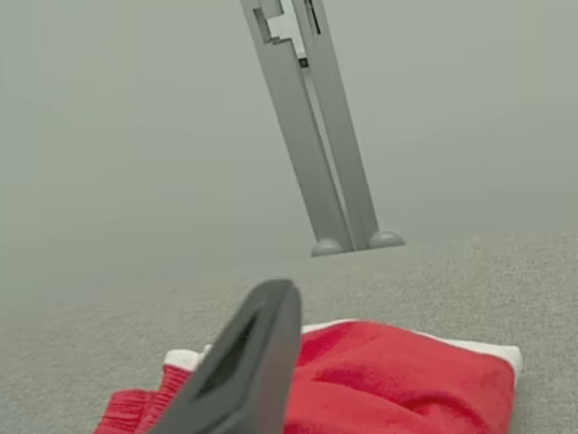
how far away is the spot at (x=538, y=192) from the camera in this shot
A) 30.4 inches
B) 52.0 inches
A
Q: distance between the spot at (x=457, y=293) and the spot at (x=566, y=268)?
A) 4.1 inches
B) 2.6 inches
B
Checking: how far is the spot at (x=457, y=293) from my camera right now?
A) 8.2 inches
B) 16.1 inches
B
Depth reading at the spot at (x=566, y=268)?
A) 3.5 inches
B) 16.0 inches
C) 7.5 inches
B
